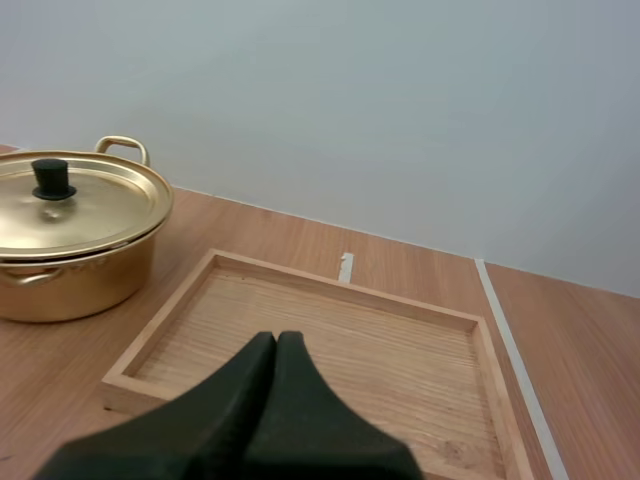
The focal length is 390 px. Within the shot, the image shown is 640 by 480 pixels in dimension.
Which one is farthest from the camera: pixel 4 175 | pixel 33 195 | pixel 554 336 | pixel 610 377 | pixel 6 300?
pixel 554 336

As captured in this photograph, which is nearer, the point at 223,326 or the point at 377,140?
the point at 223,326

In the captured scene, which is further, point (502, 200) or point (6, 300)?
point (502, 200)

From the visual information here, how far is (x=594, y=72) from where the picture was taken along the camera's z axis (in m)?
0.37

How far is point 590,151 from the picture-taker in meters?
0.41

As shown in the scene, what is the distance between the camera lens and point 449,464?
0.789 feet

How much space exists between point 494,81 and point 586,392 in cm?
30.2

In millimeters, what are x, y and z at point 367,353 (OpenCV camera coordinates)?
(36, 87, 308)

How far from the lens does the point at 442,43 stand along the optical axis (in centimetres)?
37.9

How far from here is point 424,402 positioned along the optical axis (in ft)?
0.91

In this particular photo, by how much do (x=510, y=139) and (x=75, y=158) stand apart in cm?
43.7

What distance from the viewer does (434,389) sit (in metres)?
0.29

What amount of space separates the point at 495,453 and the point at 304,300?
183 millimetres

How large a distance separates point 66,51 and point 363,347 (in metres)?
0.47

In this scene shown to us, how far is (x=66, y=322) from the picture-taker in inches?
11.32

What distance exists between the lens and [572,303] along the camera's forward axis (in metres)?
0.45

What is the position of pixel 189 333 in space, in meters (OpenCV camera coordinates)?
(-0.100, 0.067, 0.291)

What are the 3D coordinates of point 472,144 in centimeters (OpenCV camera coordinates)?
(16.5, -10.9, 42.4)

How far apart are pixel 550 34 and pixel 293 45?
0.25m

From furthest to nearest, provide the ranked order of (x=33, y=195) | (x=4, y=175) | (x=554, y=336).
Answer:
(x=554, y=336) > (x=4, y=175) > (x=33, y=195)

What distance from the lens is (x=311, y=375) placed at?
0.09 metres

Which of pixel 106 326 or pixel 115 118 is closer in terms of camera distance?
pixel 106 326

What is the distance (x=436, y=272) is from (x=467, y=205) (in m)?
0.09
